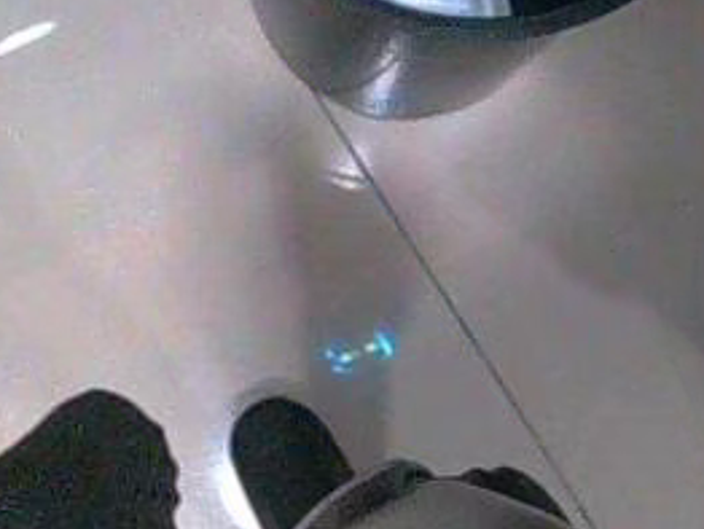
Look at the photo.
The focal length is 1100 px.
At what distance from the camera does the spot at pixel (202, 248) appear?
~65.1 cm
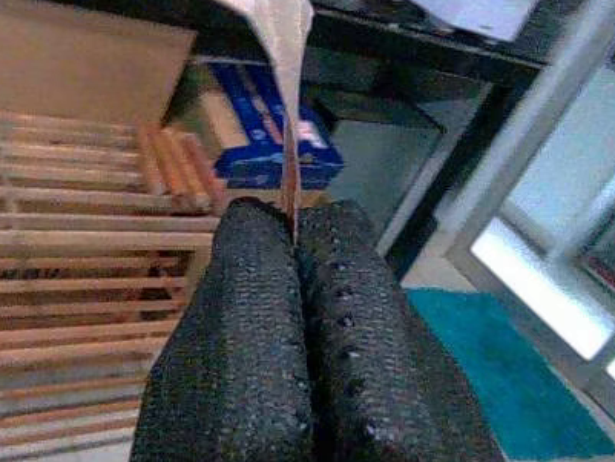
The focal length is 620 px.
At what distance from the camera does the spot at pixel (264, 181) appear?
~102.6 cm
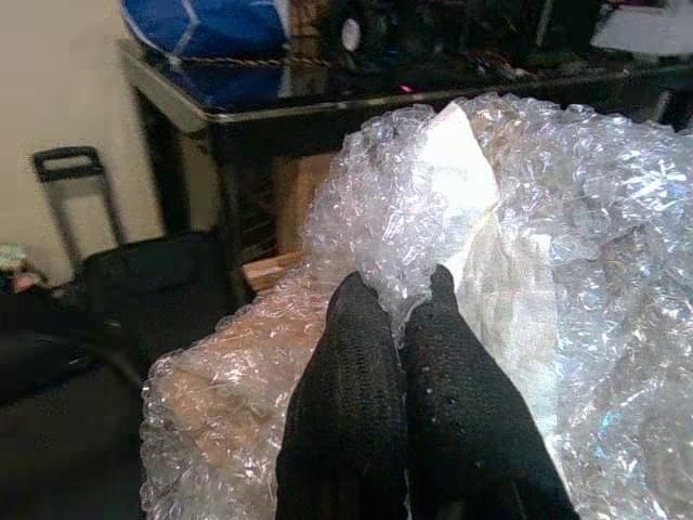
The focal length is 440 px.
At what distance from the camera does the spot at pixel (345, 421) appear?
~5.8 cm
